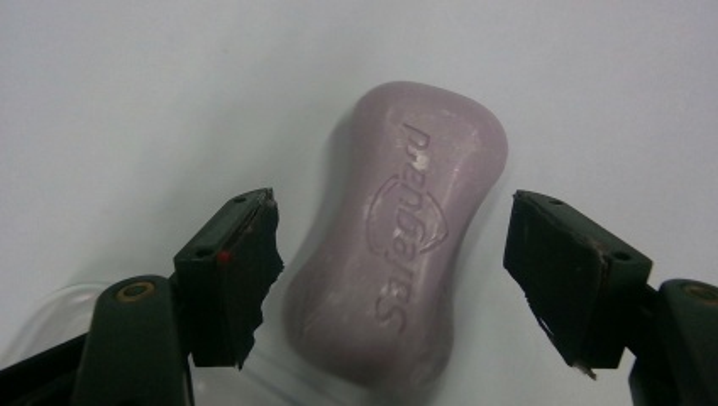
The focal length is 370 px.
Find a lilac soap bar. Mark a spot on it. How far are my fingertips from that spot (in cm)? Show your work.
Where the fingertips would meet: at (390, 227), depth ≈ 11.4 cm
Lilac soap bar: at (368, 300), depth ≈ 9.8 cm
Forward = object depth - fingertip depth = 9.8 - 11.4 = -1.6 cm
Right of the fingertips ≈ -0.7 cm
Down from the fingertips ≈ 1.8 cm
Straight-line distance = √(forward² + right² + down²) = √((-1.6)² + (-0.7)² + 1.8²) = 2.5 cm
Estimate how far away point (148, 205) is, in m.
0.136
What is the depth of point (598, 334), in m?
0.070
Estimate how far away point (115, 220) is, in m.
0.135
